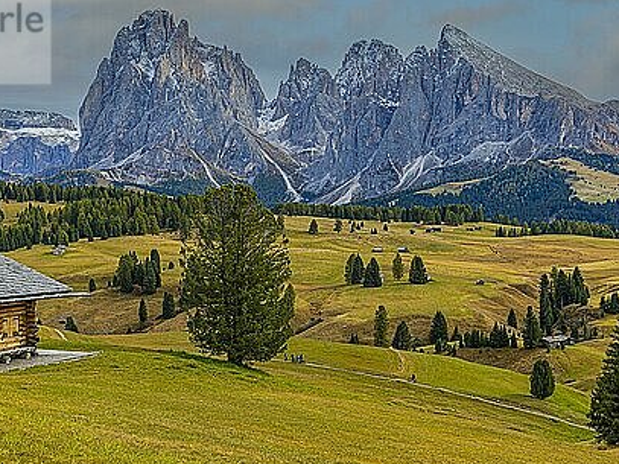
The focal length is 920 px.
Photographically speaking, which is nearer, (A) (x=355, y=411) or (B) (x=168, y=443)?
(B) (x=168, y=443)

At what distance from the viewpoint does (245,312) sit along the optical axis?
67331 millimetres

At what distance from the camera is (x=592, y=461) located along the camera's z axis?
1714 inches

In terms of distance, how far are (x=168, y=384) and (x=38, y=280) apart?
14.1m

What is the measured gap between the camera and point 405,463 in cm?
3347

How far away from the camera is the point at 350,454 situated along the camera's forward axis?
34.1 metres

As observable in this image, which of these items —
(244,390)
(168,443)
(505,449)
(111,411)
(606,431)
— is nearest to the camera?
(168,443)

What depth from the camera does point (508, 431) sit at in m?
58.6

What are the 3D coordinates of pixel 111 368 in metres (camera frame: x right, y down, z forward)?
(-11.35, 7.86, 52.22)

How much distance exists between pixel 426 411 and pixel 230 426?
86.1 feet

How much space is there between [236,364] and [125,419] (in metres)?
32.8

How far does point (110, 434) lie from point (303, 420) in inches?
559

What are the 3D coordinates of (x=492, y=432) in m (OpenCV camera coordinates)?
(10.26, 11.31, 51.97)

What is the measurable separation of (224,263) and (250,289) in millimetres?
2752

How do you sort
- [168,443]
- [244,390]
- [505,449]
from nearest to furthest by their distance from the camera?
[168,443] < [505,449] < [244,390]

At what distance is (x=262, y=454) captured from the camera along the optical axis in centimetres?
3084

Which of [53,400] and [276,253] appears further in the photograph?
[276,253]

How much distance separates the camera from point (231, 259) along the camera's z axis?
6835 centimetres

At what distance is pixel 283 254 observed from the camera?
69.7 metres

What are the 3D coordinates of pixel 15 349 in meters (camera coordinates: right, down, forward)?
(-17.94, 7.16, 55.41)

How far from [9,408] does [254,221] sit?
129 feet

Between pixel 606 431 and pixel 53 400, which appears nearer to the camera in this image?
pixel 53 400

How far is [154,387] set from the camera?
4765cm
